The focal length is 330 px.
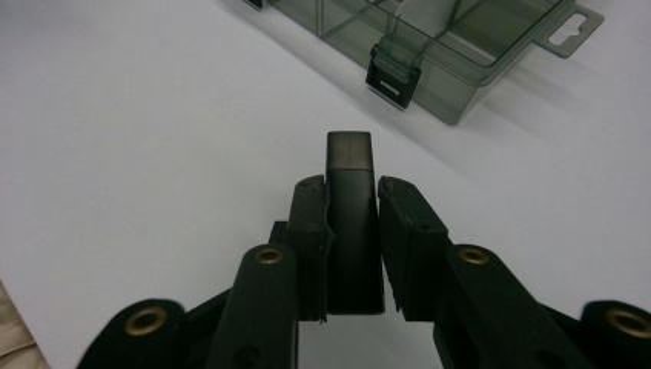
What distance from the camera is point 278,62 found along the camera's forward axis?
0.20 m

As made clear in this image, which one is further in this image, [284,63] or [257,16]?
[257,16]

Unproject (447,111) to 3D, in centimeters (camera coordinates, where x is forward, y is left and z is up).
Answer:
(16.7, -6.1, 3.6)

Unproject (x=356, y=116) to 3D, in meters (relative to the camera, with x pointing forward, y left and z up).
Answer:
(0.176, -0.017, 0.036)

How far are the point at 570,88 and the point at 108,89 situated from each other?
25.9 centimetres

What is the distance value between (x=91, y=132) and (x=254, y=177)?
0.290 feet

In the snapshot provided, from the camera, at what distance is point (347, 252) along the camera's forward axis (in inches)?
3.33

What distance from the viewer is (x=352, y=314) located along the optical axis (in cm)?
8.2

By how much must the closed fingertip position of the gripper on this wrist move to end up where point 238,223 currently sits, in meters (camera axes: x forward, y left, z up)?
(0.034, 0.047, -0.011)

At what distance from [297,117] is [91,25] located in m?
0.15

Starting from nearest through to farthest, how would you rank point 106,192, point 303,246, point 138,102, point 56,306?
point 303,246, point 56,306, point 106,192, point 138,102

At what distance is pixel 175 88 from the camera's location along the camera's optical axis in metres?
0.18

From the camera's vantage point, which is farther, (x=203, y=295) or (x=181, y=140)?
(x=181, y=140)

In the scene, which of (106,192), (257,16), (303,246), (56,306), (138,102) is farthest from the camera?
(257,16)

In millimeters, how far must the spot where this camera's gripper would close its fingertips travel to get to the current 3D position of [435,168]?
68

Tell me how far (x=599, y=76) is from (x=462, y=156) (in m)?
0.11

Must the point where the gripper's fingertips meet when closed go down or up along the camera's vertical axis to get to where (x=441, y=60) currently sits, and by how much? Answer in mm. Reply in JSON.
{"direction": "up", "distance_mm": 60}

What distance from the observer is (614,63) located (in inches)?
7.80

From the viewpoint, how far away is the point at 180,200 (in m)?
0.15

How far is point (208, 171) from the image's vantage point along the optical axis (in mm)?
158

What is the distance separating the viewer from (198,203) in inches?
5.93

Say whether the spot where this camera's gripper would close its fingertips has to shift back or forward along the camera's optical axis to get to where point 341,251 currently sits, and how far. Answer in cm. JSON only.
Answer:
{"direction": "back", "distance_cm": 2.8}

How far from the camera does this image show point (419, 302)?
73mm

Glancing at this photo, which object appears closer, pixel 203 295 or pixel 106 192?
pixel 203 295

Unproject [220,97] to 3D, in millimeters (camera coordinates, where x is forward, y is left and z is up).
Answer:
(181, 57, 47)

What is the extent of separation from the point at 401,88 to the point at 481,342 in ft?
0.46

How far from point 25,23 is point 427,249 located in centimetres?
27.3
